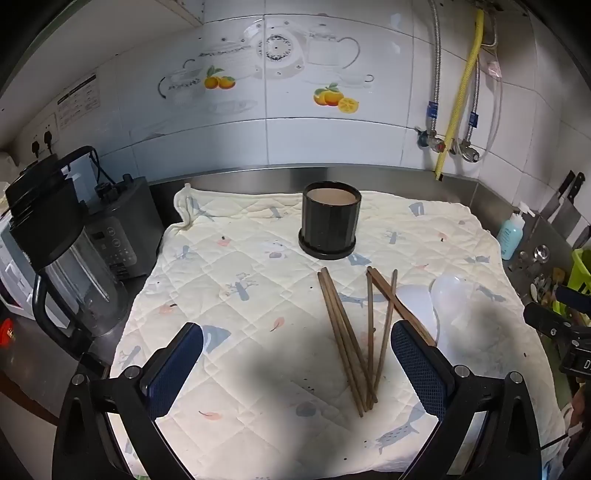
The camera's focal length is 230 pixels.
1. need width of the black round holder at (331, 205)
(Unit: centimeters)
9.6 cm
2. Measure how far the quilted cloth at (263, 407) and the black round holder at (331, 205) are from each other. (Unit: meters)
0.296 m
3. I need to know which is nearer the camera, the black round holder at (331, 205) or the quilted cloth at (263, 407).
the quilted cloth
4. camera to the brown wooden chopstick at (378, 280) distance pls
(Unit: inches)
14.4 in
